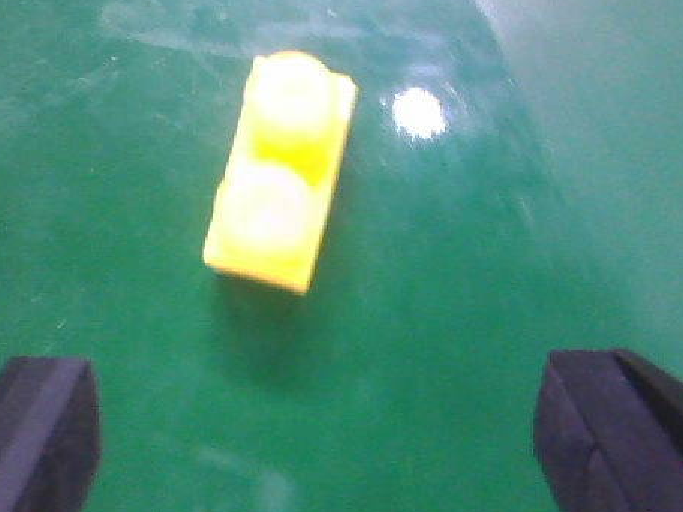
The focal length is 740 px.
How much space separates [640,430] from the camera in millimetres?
95

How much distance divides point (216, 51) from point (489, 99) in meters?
0.099

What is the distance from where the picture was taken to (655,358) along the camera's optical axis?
0.849 ft

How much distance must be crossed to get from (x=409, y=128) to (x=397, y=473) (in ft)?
0.383

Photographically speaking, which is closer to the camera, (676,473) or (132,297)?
(676,473)

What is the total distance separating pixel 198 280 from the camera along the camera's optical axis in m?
0.254

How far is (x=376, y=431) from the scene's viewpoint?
0.817 feet

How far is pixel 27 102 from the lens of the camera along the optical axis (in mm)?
257

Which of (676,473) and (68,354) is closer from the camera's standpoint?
(676,473)

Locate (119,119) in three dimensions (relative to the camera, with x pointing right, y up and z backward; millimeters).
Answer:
(-78, 48, -258)

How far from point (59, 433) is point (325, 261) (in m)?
0.165

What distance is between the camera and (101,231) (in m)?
0.253

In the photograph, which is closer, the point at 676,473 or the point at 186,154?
the point at 676,473

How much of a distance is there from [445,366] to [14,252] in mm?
150

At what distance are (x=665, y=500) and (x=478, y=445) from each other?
16.9 cm

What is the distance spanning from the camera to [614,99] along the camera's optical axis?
270 millimetres

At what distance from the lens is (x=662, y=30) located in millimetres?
275

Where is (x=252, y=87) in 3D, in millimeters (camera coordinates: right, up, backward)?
(-25, 48, -208)

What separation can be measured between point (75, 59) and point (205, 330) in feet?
0.352

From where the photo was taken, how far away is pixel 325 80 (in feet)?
0.700

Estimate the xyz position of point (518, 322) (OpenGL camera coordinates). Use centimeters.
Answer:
(5.9, -2.2, -25.4)
